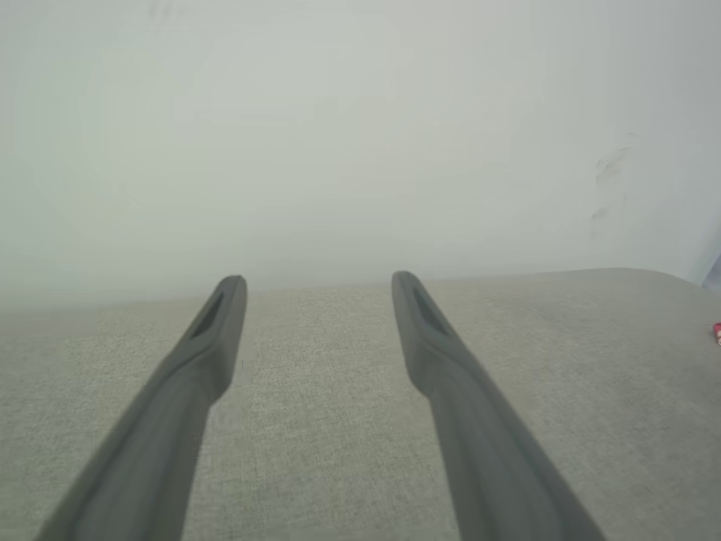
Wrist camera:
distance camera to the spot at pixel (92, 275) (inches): 18.2
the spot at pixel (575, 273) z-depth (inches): 19.7
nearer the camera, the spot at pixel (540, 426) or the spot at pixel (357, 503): spot at pixel (357, 503)
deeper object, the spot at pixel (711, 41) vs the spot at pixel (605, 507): spot at pixel (711, 41)
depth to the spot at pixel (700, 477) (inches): 9.2
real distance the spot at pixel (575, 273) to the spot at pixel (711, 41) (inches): 20.9
